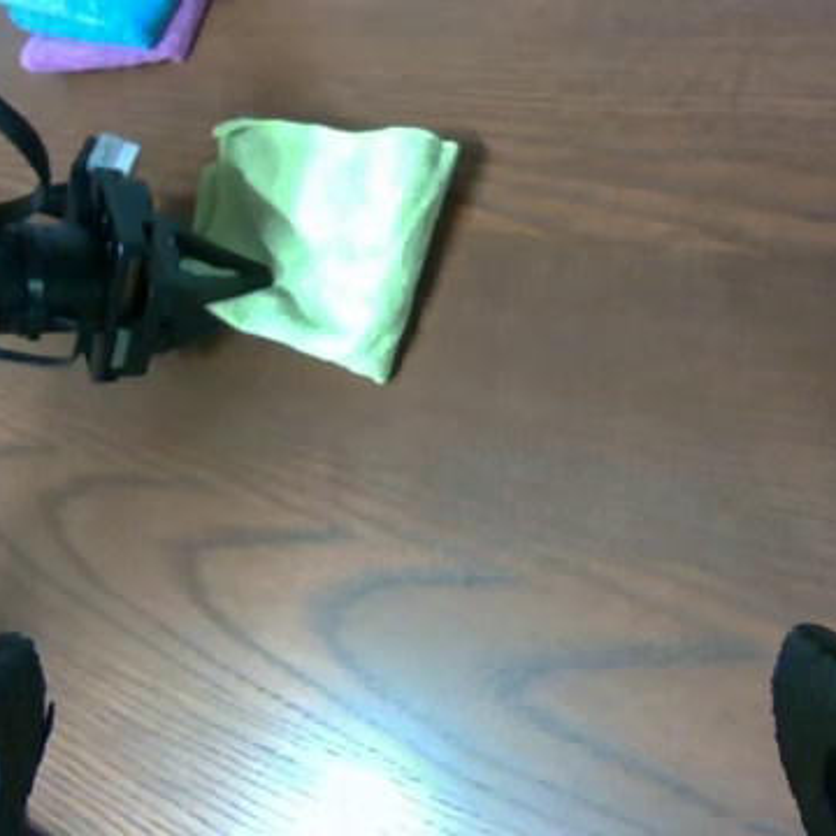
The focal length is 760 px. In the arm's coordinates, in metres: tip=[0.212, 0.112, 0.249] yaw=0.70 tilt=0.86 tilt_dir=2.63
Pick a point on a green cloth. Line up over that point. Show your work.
Green cloth: pixel (321, 196)
Where the gripper would land: (622, 696)
Offset right in the picture ≈ -0.133 m
Offset up in the picture ≈ 0.260 m
Picture right, in the arm's axes = (cos(yaw), sin(yaw)) = (cos(0.70), sin(0.70)) = (0.765, 0.644)
Picture up, in the arm's axes = (-sin(yaw), cos(yaw)) = (-0.644, 0.765)
Move = offset right · picture right + offset up · picture up = -0.133 · (0.765, 0.644) + 0.260 · (-0.644, 0.765) = (-0.269, 0.113) m
Target = tip + move = (0.212, 0.112) + (-0.269, 0.113) = (-0.057, 0.225) m
Length of the move = √((-0.269)² + 0.113²) = 0.292 m
Lined up already (within 0.02 m)? 0.292 ≥ 0.02, so no
